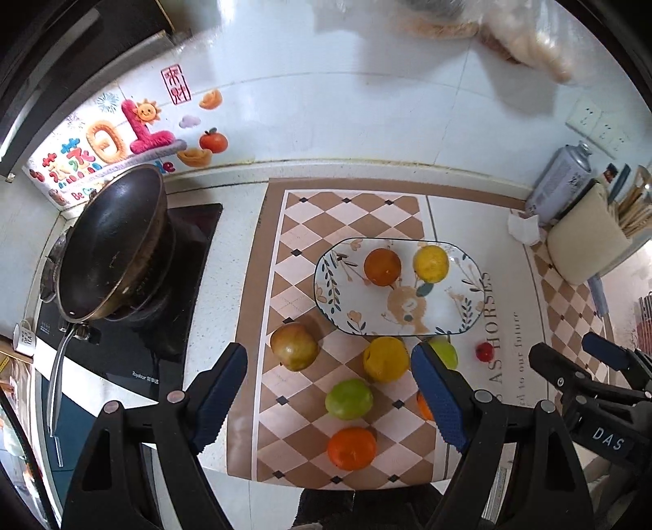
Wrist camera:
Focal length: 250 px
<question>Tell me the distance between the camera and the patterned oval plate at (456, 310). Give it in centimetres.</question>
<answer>36.1 cm.</answer>
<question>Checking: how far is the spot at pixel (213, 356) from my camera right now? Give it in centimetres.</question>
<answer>35.3 cm.</answer>
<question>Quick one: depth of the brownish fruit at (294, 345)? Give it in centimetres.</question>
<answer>30.2 cm.</answer>
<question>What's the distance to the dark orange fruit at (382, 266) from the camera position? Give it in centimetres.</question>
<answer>34.6 cm.</answer>
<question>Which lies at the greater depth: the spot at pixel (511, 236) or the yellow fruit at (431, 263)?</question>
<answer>The spot at pixel (511, 236).</answer>
